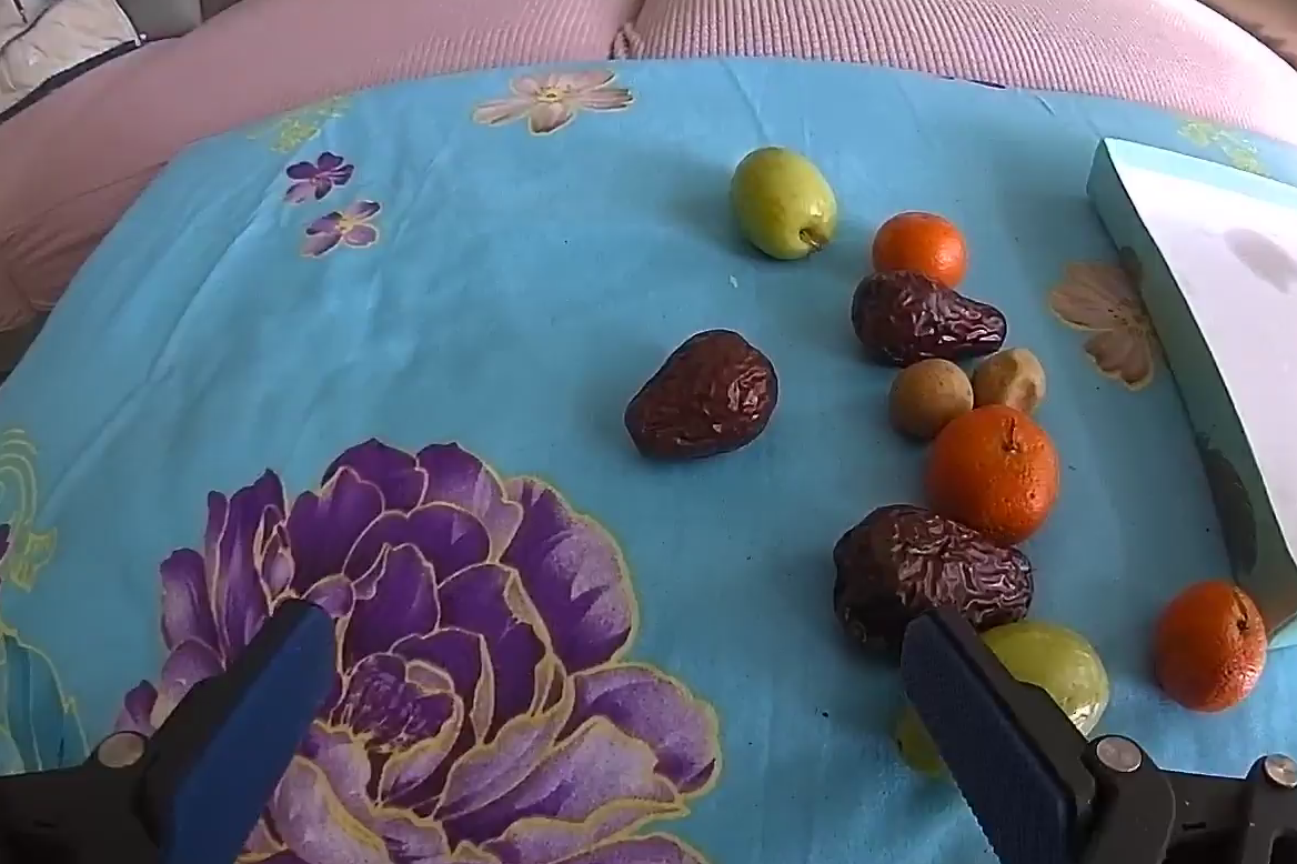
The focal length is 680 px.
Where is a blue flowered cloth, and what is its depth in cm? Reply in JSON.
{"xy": [352, 361], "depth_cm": 24.1}
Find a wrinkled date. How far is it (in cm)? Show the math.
Location: (710, 401)
Edges: (659, 458), (755, 349)
Span in pixels = √((755 - 659)² + (458 - 349)²) = 145 px
True span ≈ 4.1 cm
Distance = focal length × true span / span in pixels = 680 × 4.1 / 145 = 19.2 cm
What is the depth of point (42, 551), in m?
0.191
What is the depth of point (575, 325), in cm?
24.1
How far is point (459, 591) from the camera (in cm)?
17.7
